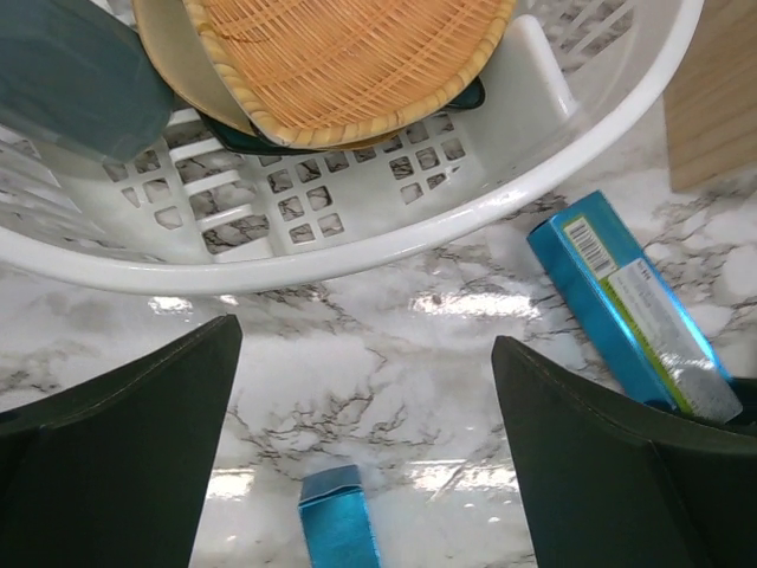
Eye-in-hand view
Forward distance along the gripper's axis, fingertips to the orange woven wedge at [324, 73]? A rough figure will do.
185mm
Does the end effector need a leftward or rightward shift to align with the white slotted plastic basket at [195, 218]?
left
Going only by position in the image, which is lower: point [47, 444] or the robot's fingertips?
point [47, 444]
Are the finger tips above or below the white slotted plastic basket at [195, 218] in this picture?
below
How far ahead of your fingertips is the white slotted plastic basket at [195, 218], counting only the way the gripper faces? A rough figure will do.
163mm
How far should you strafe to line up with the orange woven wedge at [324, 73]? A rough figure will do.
left 26mm
